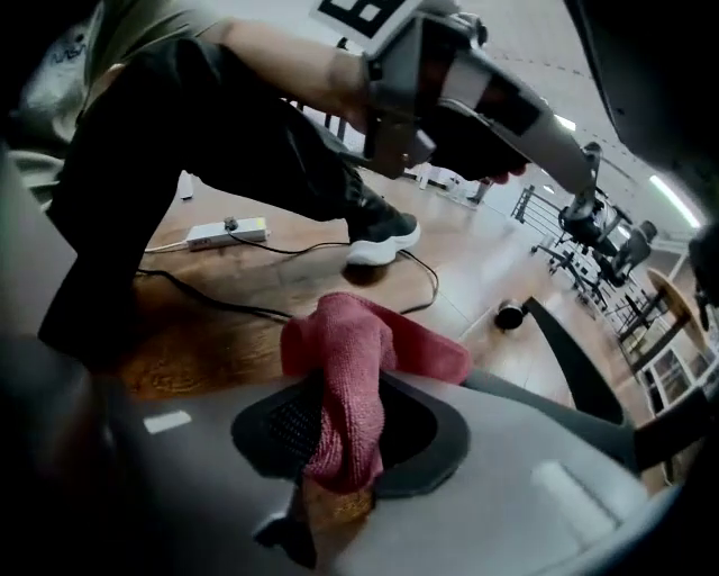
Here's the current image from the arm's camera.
the surface at [207, 244]–the surface at [278, 230] distance ... 18.0 cm
distance from camera to the surface at [231, 205] ... 49.3 cm
the surface at [394, 305] depth estimate ... 30.7 cm
direct distance the surface at [209, 237]–the surface at [383, 189] ... 123.6 cm
